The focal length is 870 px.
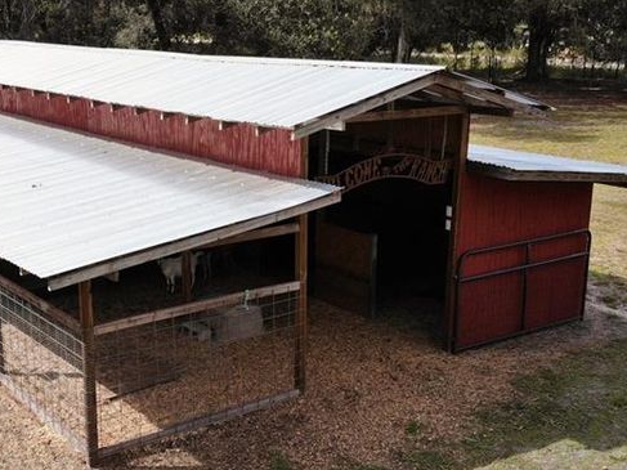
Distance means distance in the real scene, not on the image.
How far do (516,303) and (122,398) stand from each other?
5837mm

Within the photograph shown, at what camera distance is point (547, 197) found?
1290 cm

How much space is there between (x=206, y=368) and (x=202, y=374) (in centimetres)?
17

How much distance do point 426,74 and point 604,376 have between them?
15.1ft

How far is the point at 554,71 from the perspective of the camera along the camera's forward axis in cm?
5074

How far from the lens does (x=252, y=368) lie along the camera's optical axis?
37.7 feet

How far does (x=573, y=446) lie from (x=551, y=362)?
244 centimetres

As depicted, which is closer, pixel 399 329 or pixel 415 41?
pixel 399 329

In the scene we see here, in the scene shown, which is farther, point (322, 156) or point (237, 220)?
point (322, 156)

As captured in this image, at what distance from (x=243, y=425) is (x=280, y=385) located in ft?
3.91

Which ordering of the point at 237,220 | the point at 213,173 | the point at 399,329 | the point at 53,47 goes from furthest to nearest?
the point at 53,47 → the point at 399,329 → the point at 213,173 → the point at 237,220

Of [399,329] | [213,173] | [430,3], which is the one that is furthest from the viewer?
[430,3]

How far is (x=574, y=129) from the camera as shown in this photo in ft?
111

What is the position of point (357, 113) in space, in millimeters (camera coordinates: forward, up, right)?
(10075, 1366, 478)

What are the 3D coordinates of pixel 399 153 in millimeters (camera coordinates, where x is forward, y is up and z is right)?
(11417, 1030, 1081)

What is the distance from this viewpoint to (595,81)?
46929mm

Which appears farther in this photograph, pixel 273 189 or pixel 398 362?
pixel 398 362

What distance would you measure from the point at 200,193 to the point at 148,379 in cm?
270

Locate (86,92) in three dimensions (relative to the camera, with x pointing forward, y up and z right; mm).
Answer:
(14351, 2398, -3795)

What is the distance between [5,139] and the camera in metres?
14.5

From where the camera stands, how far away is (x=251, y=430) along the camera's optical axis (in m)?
9.78

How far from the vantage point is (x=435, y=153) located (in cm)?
1217

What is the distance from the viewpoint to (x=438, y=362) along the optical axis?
12.0 meters
